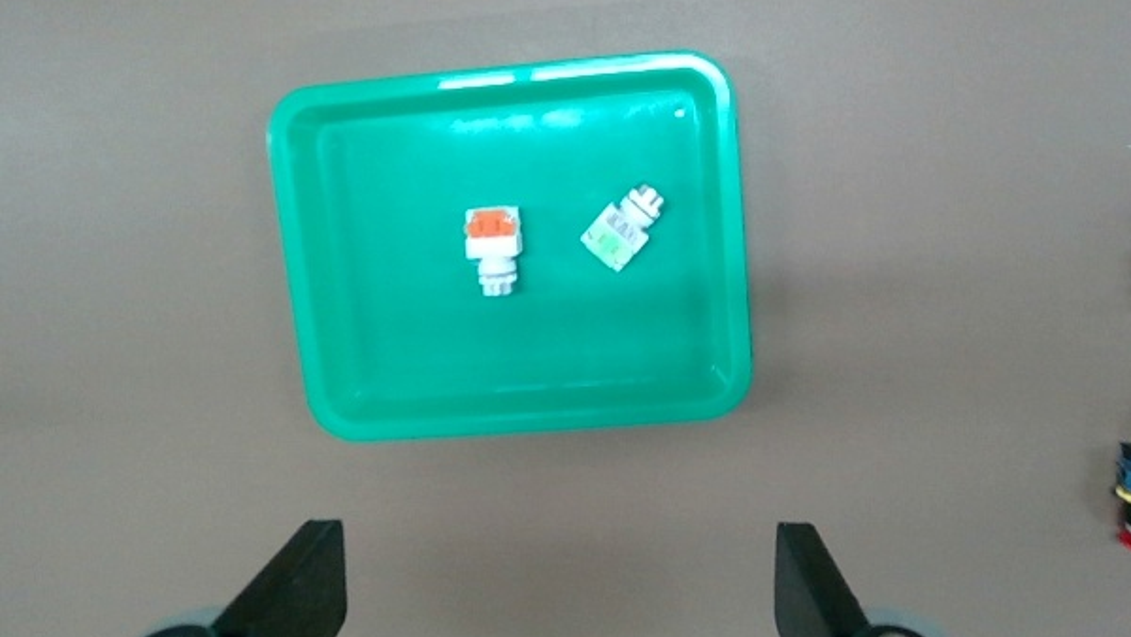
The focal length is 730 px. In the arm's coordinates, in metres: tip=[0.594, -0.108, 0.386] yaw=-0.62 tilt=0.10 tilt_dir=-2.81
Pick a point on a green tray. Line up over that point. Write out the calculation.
Green tray: pixel (383, 161)
Where the gripper would land: (624, 263)
Gap right in the image ≈ -0.181 m
Gap up in the image ≈ 0.074 m
Image right, in the arm's axes = (cos(yaw), sin(yaw)) = (cos(-0.62), sin(-0.62)) = (0.814, -0.581)
Image up, in the arm's axes = (-sin(yaw), cos(yaw)) = (0.581, 0.814)
Move = gap right * image right + gap up * image up = -0.181 * (0.814, -0.581) + 0.074 * (0.581, 0.814) = (-0.104, 0.165) m
Target = tip + move = (0.594, -0.108) + (-0.104, 0.165) = (0.490, 0.057) m
Distance to move = sqrt((-0.104)^2 + 0.165^2) = 0.195 m
Lined up to begin with (within 0.02 m)? 0.195 >= 0.02, so no
